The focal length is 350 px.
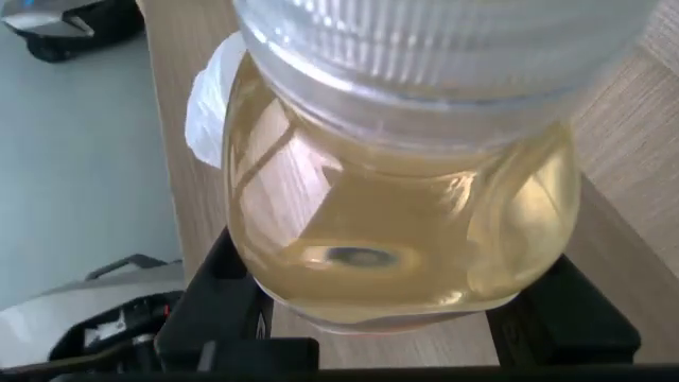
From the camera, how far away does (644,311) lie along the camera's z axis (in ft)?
1.071

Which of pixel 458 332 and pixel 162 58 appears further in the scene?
pixel 162 58

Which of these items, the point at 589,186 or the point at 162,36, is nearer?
the point at 589,186

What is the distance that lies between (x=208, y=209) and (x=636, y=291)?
440 mm

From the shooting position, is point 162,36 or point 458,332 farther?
point 162,36

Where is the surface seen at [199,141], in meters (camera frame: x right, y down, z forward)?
(-0.151, -0.051, 0.379)

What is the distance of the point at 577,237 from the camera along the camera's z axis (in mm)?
375

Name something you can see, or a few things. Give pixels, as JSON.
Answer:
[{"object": "bottle", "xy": [403, 212]}]

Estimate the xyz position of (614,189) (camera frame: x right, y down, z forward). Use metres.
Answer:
(0.269, 0.001, 0.336)

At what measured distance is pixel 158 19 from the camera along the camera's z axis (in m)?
0.560

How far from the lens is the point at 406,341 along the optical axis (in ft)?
1.015

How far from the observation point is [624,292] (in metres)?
0.338

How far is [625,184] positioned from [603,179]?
0.021 meters

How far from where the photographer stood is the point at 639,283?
13.08 inches

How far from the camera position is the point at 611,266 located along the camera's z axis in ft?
1.156

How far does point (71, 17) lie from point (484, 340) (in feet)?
6.343

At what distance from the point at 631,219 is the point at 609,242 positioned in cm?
3.6

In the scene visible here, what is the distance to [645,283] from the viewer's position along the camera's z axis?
0.328m
